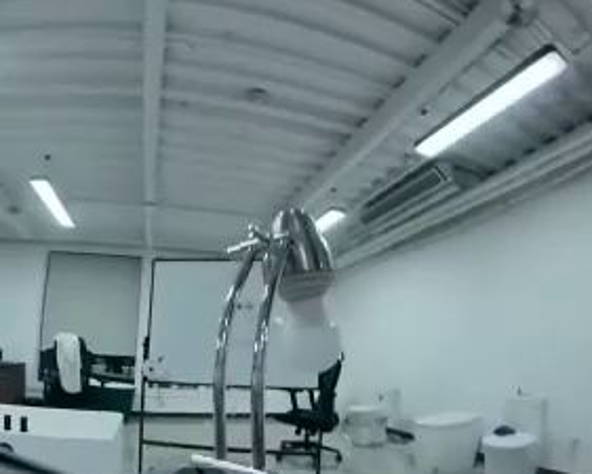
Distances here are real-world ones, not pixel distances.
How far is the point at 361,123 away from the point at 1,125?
9.365ft

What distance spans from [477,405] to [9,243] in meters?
5.552

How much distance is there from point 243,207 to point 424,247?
205.9cm

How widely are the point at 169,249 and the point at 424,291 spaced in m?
3.171

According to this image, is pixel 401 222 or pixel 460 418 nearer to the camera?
pixel 460 418

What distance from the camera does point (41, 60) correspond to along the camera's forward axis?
1528 mm

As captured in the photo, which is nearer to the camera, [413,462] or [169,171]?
[413,462]

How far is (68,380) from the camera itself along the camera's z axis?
6.906 feet

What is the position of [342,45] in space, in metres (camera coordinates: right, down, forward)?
(0.312, -1.136, 1.885)

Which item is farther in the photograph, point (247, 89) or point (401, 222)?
point (401, 222)

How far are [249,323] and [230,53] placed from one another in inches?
65.53

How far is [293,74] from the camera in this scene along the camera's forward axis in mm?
2080

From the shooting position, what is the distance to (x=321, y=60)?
1.987 metres

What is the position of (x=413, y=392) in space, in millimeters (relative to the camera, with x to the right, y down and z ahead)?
(1321, 1571, 3165)

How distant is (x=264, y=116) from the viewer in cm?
242.2

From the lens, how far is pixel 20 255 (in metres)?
3.122

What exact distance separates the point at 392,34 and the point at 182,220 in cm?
298.3

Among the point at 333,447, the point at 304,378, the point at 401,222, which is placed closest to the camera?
the point at 304,378

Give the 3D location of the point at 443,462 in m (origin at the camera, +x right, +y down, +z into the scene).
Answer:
(1.267, 1.660, 2.121)

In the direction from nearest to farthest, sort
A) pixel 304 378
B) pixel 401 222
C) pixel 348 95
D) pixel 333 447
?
pixel 304 378
pixel 348 95
pixel 333 447
pixel 401 222

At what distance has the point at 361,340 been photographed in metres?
4.085

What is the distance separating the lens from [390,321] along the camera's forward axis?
12.303 ft

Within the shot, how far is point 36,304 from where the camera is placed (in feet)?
10.026
